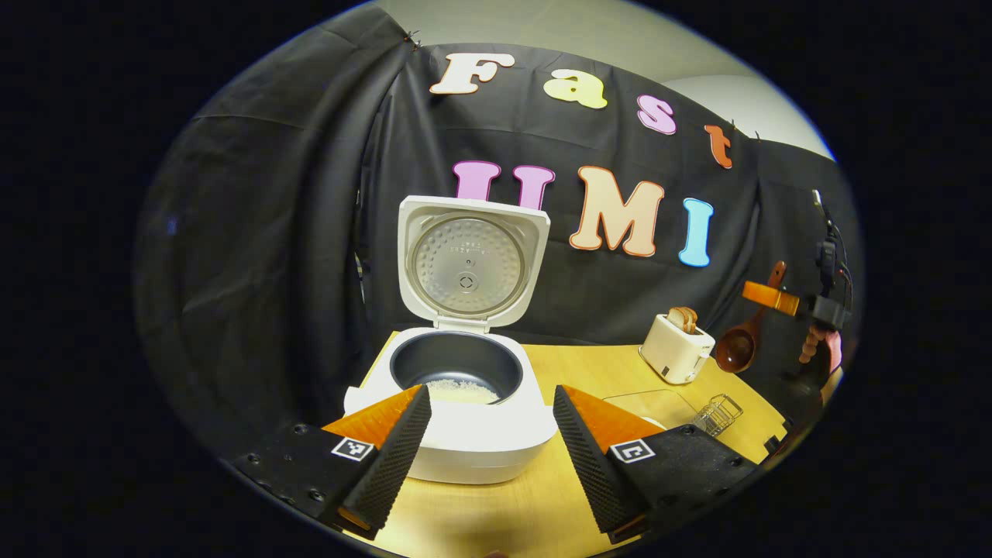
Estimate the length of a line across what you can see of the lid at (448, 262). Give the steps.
Real span ≈ 22.2 cm
Opposite edges: (398, 257), (538, 272)
Span in the image = √((538 - 398)² + (272 - 257)²) = 141 px
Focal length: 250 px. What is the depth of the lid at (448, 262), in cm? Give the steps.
Distance = focal length × real span / span in the image = 250 × 22.2 / 141 = 39.4 cm
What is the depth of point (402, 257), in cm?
36.4
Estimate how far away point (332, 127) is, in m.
0.404
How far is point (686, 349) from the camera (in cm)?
46.8
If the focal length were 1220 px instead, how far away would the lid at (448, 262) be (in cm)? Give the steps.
Distance = focal length × real span / span in the image = 1220 × 22.2 / 141 = 192.1 cm
